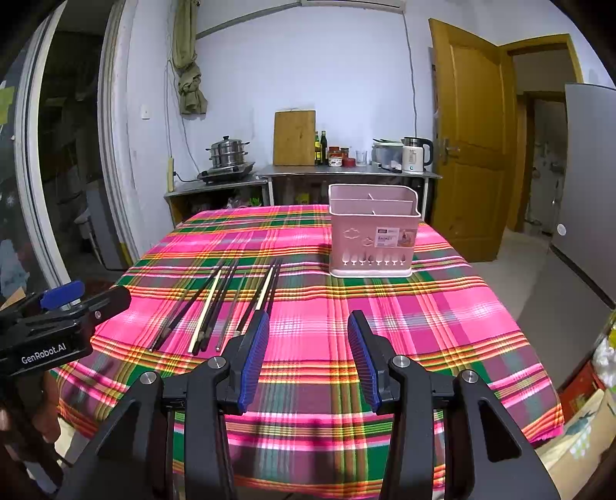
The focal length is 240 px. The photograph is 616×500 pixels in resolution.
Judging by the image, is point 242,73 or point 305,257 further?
point 242,73

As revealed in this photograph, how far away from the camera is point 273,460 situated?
149 mm

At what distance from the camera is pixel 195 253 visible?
20.00 inches

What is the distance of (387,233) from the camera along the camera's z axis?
0.359m

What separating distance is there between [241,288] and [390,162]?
60.16 inches

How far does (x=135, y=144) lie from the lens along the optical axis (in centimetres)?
102.1

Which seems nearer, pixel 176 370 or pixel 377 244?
pixel 176 370

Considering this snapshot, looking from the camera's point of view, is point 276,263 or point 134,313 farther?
point 276,263

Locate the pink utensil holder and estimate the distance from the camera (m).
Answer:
(372,235), 0.364 m

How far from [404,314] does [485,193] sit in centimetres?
180.0

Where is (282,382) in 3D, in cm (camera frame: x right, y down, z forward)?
(-2.6, 13.2, 22.8)

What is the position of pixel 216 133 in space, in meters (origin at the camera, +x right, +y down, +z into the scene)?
(-0.744, -1.028, 1.649)

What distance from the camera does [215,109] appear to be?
1546 mm

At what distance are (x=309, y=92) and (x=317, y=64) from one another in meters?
0.266

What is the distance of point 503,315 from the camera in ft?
0.891

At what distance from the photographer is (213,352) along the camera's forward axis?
0.266m

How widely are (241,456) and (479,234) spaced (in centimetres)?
211.9

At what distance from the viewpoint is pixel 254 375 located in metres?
0.083
